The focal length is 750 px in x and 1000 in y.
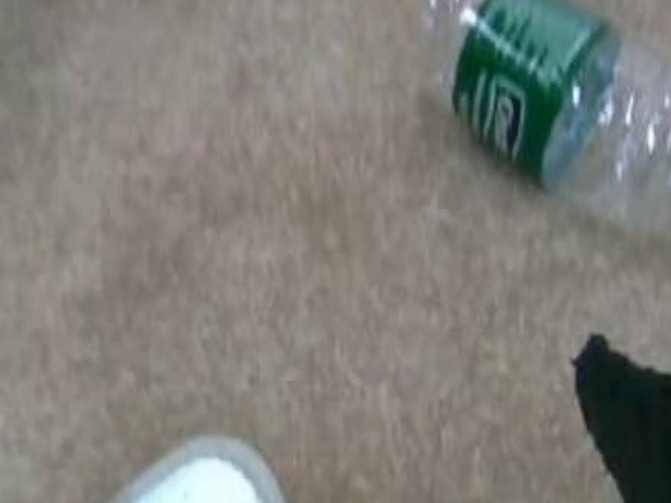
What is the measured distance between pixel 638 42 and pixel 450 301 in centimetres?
16.0

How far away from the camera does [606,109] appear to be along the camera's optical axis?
0.362 m

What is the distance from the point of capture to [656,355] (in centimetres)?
33.7

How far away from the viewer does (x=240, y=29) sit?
464 mm

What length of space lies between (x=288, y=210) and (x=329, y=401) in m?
0.090

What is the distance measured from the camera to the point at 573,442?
318mm

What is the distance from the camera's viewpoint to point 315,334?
0.353m

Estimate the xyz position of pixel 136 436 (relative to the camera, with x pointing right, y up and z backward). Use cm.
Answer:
(-9.2, -6.4, -33.3)

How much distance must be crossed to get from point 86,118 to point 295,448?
0.214 m

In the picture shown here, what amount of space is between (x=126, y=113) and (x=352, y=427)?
208 mm

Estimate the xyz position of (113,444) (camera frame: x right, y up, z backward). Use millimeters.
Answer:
(-103, -67, -333)

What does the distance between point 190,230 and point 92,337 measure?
0.220 ft

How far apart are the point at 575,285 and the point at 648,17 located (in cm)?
14.4

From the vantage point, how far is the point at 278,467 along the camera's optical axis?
0.321 m

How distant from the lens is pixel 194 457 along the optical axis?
30.6cm

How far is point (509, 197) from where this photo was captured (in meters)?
0.385

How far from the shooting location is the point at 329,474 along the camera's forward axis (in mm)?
317

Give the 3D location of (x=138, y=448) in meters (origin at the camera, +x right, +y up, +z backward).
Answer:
(-0.091, -0.068, -0.330)
